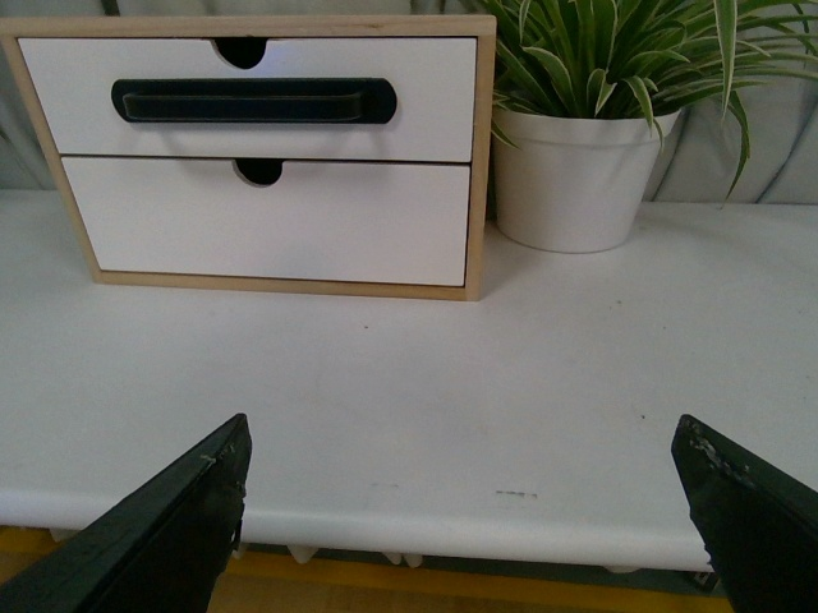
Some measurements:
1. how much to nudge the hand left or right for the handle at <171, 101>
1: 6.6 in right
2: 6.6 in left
2
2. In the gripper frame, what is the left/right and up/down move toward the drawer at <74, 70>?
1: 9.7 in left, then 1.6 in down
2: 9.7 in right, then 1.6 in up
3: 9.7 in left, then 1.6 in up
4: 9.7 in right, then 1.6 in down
3
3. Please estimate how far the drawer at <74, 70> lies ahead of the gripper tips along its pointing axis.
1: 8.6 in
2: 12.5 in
2
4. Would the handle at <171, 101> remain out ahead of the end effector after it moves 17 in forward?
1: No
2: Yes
1
